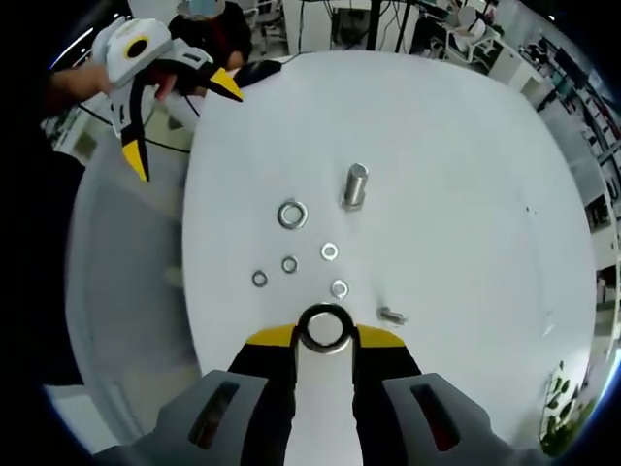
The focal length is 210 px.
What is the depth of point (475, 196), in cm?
24.2
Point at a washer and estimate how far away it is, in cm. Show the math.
Position in the image: (292, 204)
Opposite edges: (277, 214), (307, 214)
Apparent span = 307 - 277 = 30 px
Physical span ≈ 3.5 cm
Distance = focal length * physical span / apparent span = 210 * 3.5 / 30 = 24.5 cm
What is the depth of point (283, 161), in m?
0.264
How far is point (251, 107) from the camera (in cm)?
29.9
